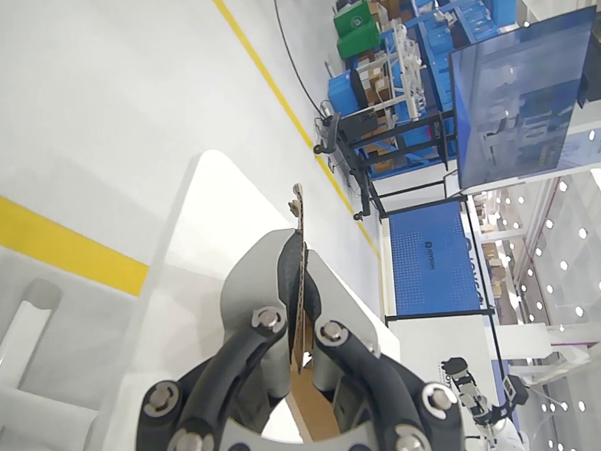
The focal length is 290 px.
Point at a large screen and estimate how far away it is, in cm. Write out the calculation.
Position in the image: (511, 113)
Opposite edges: (455, 105), (577, 95)
Apparent size = √((577 − 455)² + (105 − 95)²) = 122 px
Real size ≈ 80.8 cm
Distance from the camera = focal length × real size / apparent size = 290 × 80.8 / 122 = 192.1 cm
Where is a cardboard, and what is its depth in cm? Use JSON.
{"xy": [303, 288], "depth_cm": 11.4}
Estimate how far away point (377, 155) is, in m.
3.037
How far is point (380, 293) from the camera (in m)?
3.575
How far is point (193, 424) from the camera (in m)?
0.061
